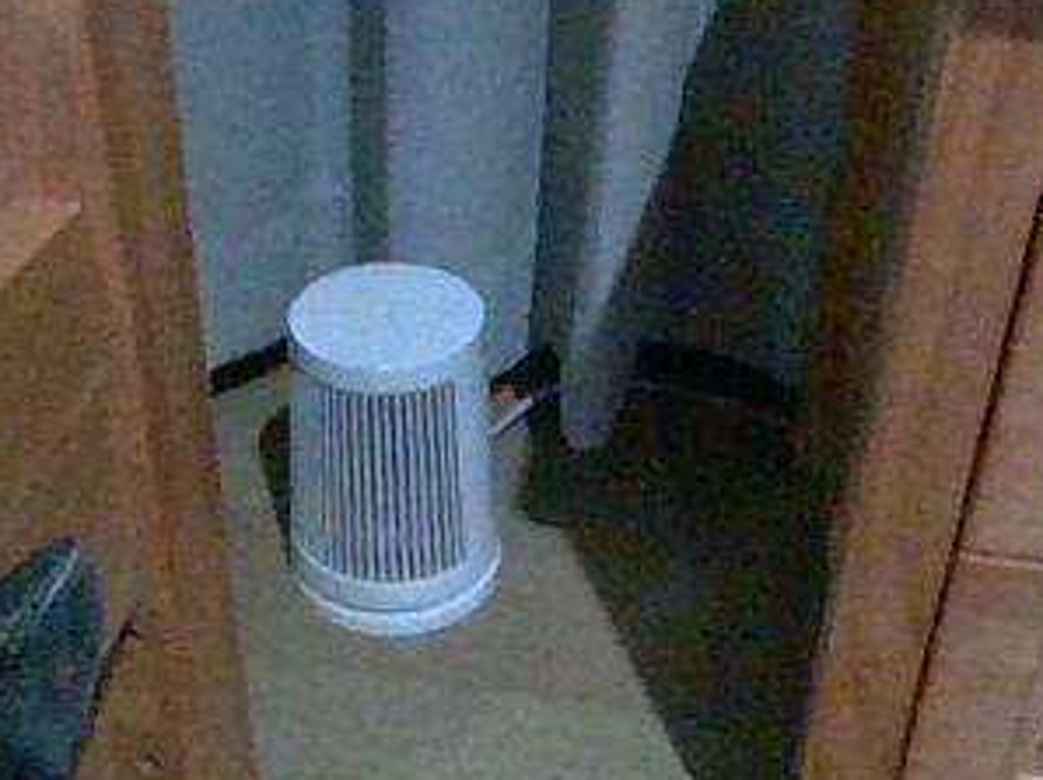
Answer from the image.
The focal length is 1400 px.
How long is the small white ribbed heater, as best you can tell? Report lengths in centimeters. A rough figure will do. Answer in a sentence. Tip to tip, the small white ribbed heater measures about 22 centimetres.
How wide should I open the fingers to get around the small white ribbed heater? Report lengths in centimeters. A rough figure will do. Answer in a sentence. The breadth of the small white ribbed heater is about 12 centimetres.
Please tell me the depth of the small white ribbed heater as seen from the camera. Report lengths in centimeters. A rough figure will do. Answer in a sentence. The depth of the small white ribbed heater is 78 centimetres.
